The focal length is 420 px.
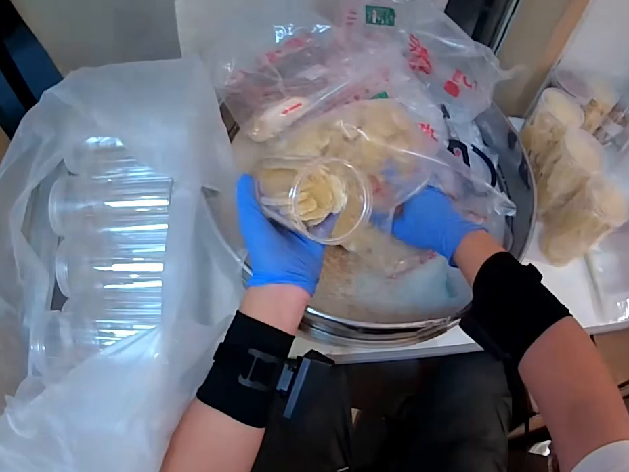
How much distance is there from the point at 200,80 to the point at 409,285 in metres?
0.356

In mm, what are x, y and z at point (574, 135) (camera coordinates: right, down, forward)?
(354, -144, 478)

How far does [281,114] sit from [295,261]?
282 millimetres

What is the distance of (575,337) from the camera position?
0.301 m

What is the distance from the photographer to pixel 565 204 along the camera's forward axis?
1.685 feet

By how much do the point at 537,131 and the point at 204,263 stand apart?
49.2 cm

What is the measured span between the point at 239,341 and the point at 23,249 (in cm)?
27.2

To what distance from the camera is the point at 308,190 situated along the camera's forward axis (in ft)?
1.392

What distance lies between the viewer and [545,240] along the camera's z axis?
0.545 m

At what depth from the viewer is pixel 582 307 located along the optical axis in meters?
0.519

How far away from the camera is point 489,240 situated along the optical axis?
1.430ft

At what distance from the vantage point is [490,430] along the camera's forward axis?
1.659 feet

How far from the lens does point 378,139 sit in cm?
53.8

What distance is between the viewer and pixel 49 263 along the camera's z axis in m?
0.412

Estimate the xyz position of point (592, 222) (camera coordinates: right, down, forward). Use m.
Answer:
(0.366, -0.025, 0.461)

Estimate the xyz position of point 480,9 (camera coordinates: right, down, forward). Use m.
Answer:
(0.336, -0.473, 0.715)
